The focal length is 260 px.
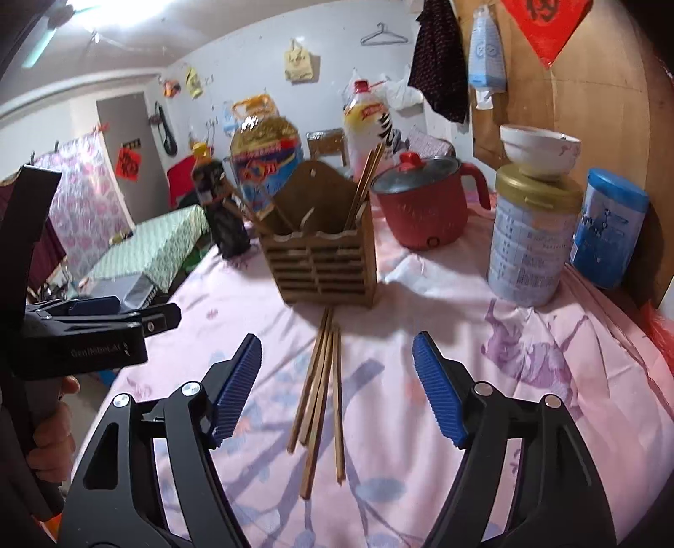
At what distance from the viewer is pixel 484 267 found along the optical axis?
38.0 centimetres

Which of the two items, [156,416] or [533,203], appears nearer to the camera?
[156,416]

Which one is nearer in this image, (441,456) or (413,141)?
(441,456)

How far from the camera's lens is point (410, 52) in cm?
167.1

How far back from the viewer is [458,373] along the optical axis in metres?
0.08

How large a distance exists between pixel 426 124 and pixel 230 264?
88.51 inches

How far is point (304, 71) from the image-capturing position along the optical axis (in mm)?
1832

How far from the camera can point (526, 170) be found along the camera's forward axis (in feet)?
0.79

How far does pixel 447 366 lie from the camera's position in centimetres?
8.8

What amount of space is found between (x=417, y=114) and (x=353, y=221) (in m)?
2.33

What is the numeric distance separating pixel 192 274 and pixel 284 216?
303 mm

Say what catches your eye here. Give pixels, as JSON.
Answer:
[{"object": "bright ceiling lamp", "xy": [130, 8]}]

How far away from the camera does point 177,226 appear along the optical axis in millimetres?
1594

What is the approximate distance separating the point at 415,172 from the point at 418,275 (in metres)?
0.17

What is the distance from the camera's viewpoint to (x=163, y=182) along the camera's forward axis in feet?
8.20

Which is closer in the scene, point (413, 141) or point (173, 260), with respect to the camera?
point (413, 141)

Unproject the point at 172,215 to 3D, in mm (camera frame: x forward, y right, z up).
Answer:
(1770, -1347, 444)

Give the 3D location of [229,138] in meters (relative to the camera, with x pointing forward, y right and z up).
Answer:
(2.367, -1.167, 1.420)
